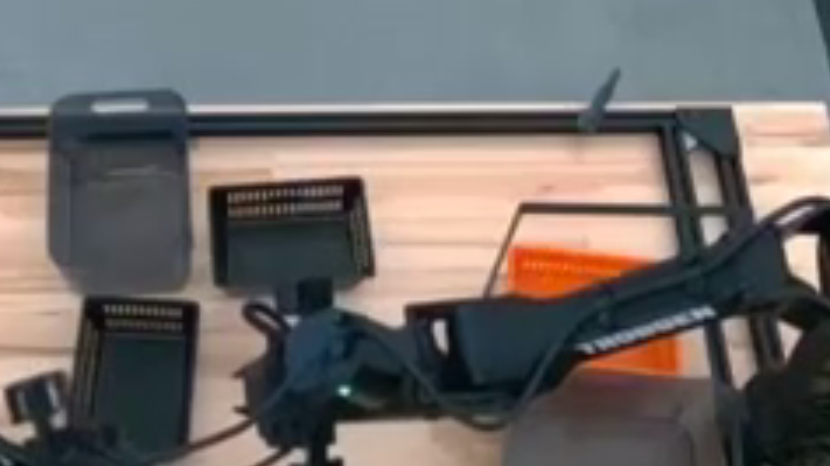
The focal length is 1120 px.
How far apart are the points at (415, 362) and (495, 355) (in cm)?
5.6
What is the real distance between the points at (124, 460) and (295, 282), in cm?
19.4
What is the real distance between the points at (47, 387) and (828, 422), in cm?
61.9
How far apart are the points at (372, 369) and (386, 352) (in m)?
0.016
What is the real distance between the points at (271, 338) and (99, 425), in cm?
16.0
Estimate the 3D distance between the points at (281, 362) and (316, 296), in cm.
8.5
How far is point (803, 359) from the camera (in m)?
0.829
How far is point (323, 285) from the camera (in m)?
0.906
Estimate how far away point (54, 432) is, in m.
0.890
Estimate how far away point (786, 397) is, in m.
0.885
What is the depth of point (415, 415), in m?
0.815
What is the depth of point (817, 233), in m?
0.728
